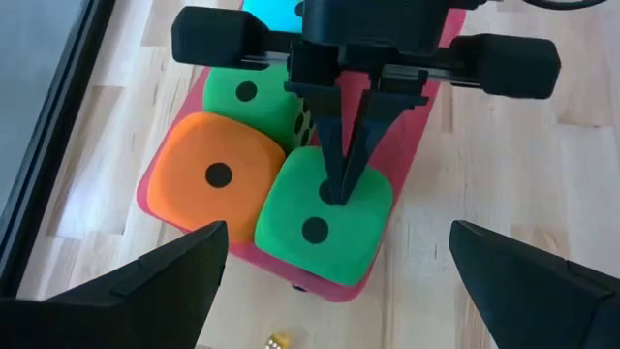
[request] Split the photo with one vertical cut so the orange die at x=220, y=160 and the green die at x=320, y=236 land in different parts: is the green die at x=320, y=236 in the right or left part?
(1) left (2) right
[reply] (2)
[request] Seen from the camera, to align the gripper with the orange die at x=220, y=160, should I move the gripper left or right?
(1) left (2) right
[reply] (1)
